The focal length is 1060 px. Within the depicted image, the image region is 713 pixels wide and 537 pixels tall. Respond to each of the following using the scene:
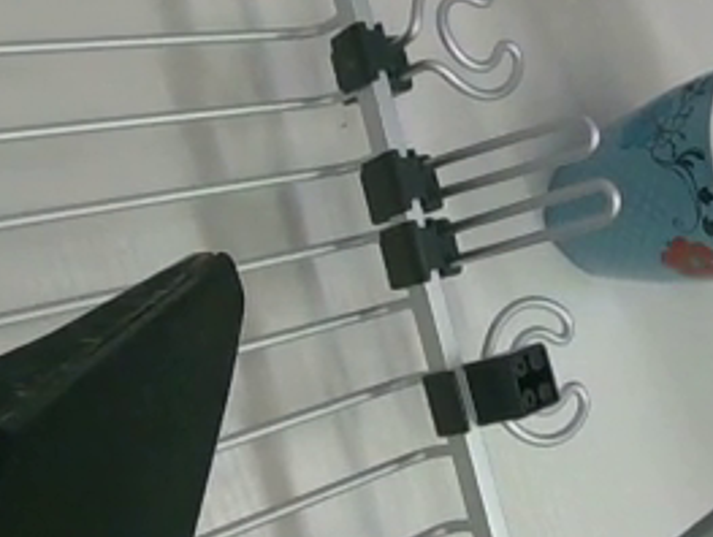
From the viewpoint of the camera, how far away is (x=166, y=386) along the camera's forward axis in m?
0.126

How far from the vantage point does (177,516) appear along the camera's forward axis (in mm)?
132

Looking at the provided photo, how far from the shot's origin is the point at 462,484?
331 millimetres

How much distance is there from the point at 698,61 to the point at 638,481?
0.223 m

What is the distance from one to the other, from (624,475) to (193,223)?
0.220 meters

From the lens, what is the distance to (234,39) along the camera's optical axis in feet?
1.253

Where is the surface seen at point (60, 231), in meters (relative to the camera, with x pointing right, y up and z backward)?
(-0.089, 0.012, -0.341)

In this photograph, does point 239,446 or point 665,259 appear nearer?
point 239,446

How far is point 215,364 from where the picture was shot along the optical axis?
14.5 cm

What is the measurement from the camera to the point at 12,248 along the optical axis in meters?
0.332

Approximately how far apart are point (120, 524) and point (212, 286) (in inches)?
1.44

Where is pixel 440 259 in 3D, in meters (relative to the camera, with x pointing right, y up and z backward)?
(0.027, 0.003, -0.333)

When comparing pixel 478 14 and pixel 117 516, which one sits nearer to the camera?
pixel 117 516

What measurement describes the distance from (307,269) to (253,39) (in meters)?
0.085

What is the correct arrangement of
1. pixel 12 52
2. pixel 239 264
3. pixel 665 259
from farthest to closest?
pixel 665 259 → pixel 239 264 → pixel 12 52

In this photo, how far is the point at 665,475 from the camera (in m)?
0.472

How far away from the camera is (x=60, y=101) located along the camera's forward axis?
34.7 cm

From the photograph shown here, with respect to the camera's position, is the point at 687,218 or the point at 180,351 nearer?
the point at 180,351

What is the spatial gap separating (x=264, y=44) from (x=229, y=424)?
13.6 cm

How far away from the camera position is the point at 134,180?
14.02 inches

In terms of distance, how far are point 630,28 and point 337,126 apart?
0.188 m

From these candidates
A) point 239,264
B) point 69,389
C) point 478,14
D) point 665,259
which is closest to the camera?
point 69,389

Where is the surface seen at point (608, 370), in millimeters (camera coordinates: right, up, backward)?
(111, -44, -463)
